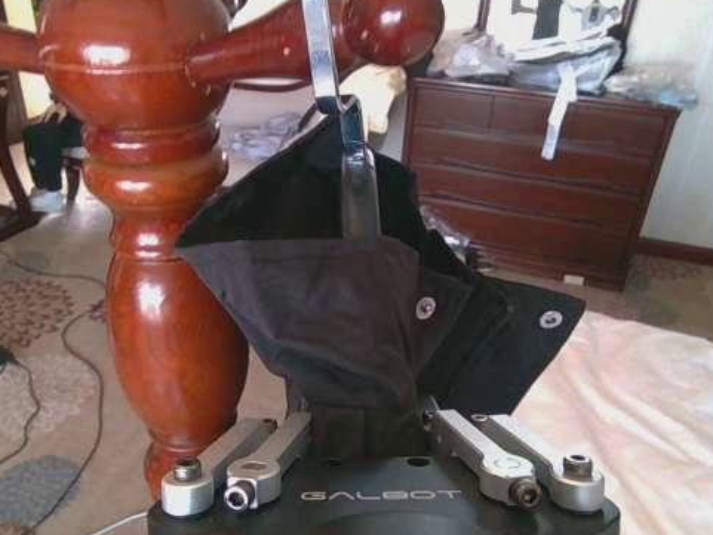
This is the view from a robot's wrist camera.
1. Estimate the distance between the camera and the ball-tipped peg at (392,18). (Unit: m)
0.18 metres
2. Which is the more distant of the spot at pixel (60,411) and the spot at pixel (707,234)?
The spot at pixel (707,234)
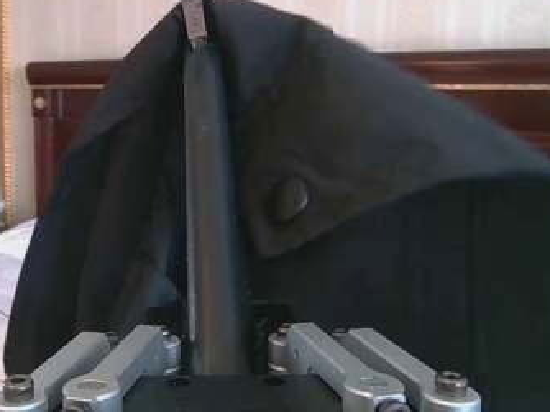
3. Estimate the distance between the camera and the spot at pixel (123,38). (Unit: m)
2.15 metres
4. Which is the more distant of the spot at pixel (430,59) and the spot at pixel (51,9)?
The spot at pixel (51,9)
